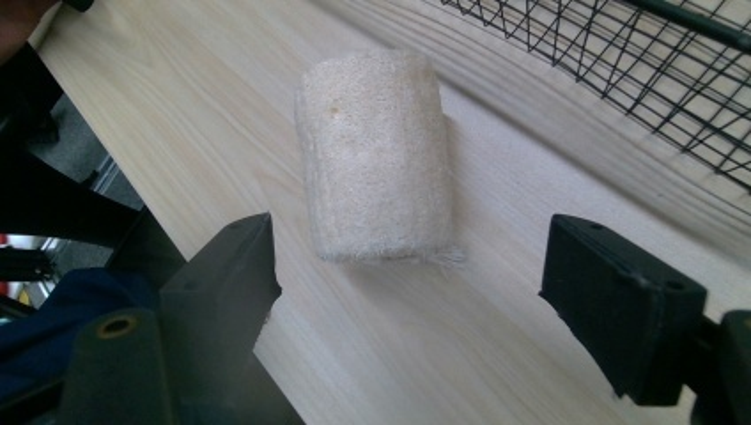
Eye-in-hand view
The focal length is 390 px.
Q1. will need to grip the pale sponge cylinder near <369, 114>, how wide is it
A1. about 56 millimetres

